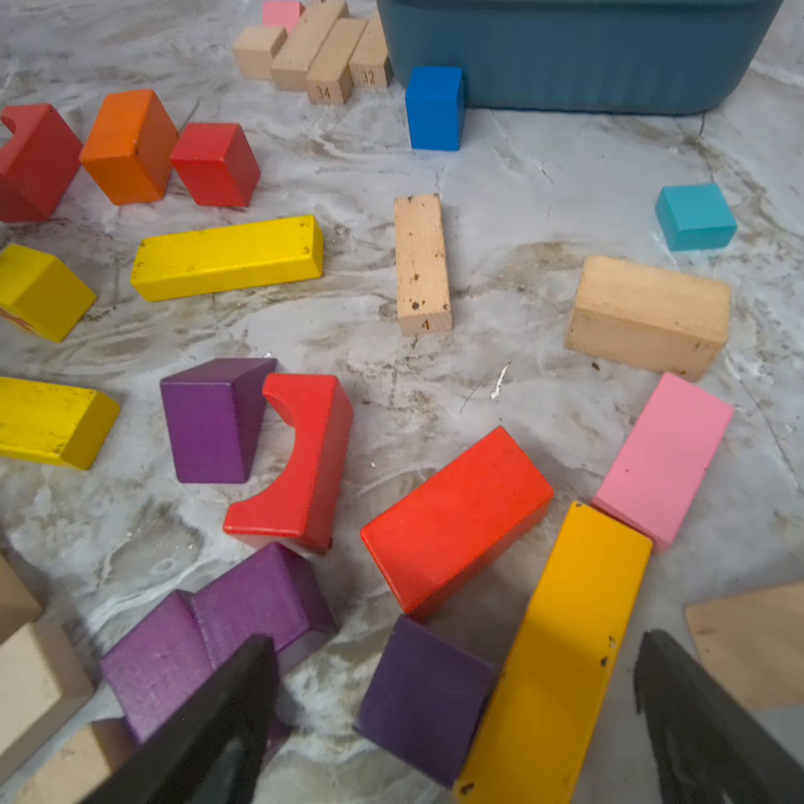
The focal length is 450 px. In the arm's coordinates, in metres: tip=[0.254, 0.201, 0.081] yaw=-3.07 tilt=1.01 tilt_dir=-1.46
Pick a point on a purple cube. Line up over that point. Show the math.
Purple cube: pixel (424, 697)
Spot straight below the gripper: (469, 666)
Offset right in the image ≈ -0.013 m
Offset up in the image ≈ -0.007 m
Image right, in the arm's axes = (cos(yaw), sin(yaw)) = (cos(-3.07), sin(-3.07)) = (-0.997, -0.072)
Image up, in the arm's axes = (-sin(yaw), cos(yaw)) = (0.072, -0.997)
Move = offset right * image right + offset up * image up = -0.013 * (-0.997, -0.072) + (-0.007) * (0.072, -0.997) = (0.012, 0.008) m
Goal = tip + move = (0.254, 0.201) + (0.012, 0.008) = (0.266, 0.209) m
Length of the move = sqrt(0.012^2 + 0.008^2) = 0.014 m
Lined up before moving (within 0.02 m)? 0.014 < 0.02, so yes
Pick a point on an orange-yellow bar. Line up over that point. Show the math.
Orange-yellow bar: pixel (563, 641)
Spot straight below the gripper: (469, 666)
Offset right in the image ≈ 0.029 m
Offset up in the image ≈ 0.007 m
Image right, in the arm's axes = (cos(yaw), sin(yaw)) = (cos(-3.07), sin(-3.07)) = (-0.997, -0.072)
Image up, in the arm's axes = (-sin(yaw), cos(yaw)) = (0.072, -0.997)
Move = offset right * image right + offset up * image up = 0.029 * (-0.997, -0.072) + 0.007 * (0.072, -0.997) = (-0.028, -0.009) m
Goal = tip + move = (0.254, 0.201) + (-0.028, -0.009) = (0.226, 0.192) m
Length of the move = sqrt((-0.028)^2 + (-0.009)^2) = 0.029 m
Lined up before moving (within 0.02 m)? 0.029 >= 0.02, so no
